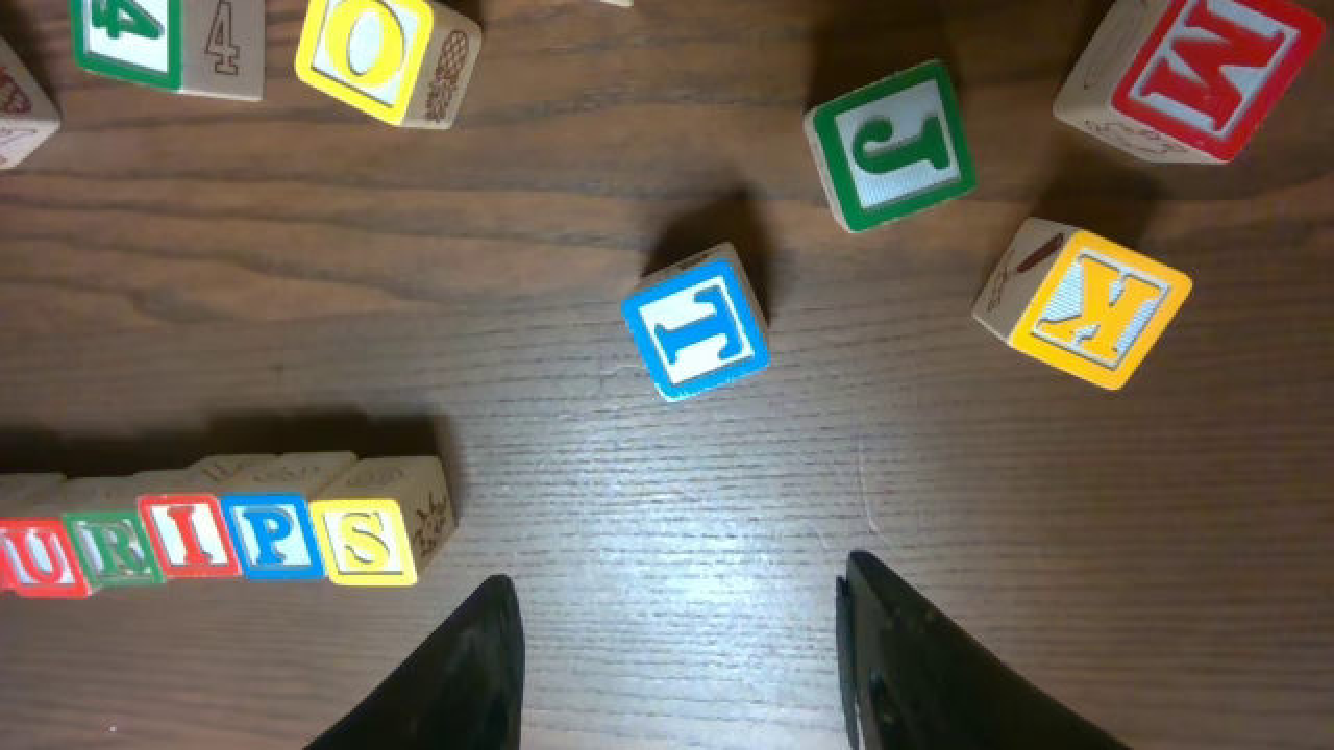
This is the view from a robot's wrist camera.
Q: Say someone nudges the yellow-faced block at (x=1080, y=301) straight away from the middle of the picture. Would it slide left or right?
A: right
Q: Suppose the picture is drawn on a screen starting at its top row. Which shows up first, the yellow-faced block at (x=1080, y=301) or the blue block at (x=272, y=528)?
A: the yellow-faced block
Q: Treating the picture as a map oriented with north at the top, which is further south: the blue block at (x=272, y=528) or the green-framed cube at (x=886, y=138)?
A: the blue block
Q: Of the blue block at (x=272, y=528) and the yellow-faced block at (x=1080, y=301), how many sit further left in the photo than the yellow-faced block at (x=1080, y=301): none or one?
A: one
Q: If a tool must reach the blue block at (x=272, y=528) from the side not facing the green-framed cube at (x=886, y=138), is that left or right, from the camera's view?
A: left
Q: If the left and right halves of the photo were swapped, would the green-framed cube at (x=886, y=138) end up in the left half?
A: yes
